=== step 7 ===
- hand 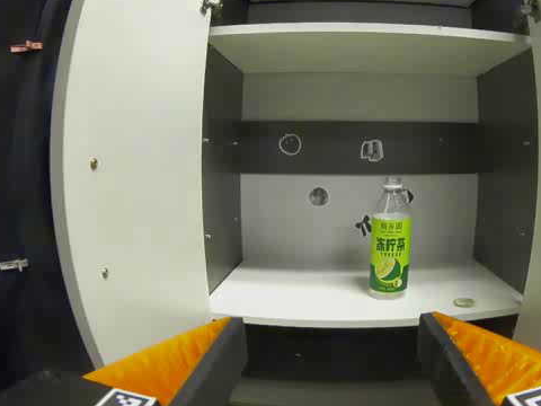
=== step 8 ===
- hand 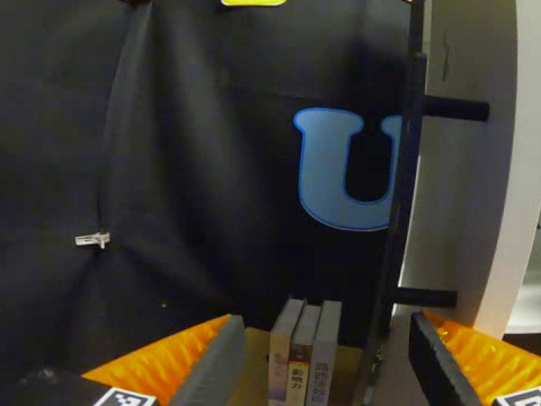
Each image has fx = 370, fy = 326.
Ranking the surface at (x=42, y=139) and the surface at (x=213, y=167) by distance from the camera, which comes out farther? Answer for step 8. surface at (x=213, y=167)
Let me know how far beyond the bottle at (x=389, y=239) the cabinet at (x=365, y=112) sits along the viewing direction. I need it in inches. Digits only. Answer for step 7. 6.5
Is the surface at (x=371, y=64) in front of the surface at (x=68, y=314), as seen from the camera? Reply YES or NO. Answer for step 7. YES
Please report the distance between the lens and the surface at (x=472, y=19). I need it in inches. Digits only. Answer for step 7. 22.7
